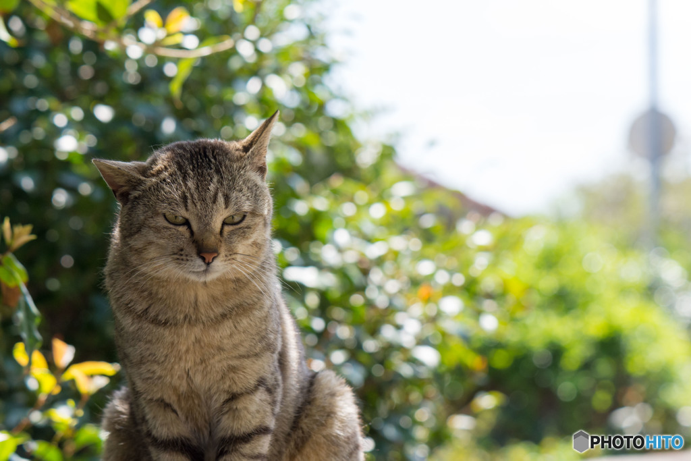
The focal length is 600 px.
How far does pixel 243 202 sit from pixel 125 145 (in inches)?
48.7

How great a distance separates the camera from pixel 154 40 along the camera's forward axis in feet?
7.59

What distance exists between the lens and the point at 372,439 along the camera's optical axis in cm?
256

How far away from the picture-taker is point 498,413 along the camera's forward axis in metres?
5.49

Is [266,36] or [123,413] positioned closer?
[123,413]

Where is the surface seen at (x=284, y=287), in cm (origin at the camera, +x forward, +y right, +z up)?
(243, -25, -23)

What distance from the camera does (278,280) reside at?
202 centimetres

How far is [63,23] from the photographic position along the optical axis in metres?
2.36

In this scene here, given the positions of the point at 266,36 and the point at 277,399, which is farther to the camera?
the point at 266,36

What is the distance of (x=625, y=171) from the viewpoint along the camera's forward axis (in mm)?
20703

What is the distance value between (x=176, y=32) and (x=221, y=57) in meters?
0.61

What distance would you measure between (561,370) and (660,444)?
2.40 metres

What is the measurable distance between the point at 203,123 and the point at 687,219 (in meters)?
18.0

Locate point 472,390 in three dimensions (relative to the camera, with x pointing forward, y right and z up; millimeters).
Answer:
(5109, 1081, -1359)

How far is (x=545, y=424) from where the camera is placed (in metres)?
5.39

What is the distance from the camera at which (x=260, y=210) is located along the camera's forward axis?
5.89 ft

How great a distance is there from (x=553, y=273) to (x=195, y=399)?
508 cm

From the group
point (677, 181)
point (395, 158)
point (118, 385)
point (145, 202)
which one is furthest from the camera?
point (677, 181)

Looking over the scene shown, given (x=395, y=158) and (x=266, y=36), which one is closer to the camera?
(x=266, y=36)

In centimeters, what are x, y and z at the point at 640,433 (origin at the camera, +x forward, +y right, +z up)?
(526, 258, -178)

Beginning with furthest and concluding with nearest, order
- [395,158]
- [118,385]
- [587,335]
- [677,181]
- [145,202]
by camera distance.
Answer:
[677,181], [587,335], [395,158], [118,385], [145,202]

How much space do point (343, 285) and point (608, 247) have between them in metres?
6.16

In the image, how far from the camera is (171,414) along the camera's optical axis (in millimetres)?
1681
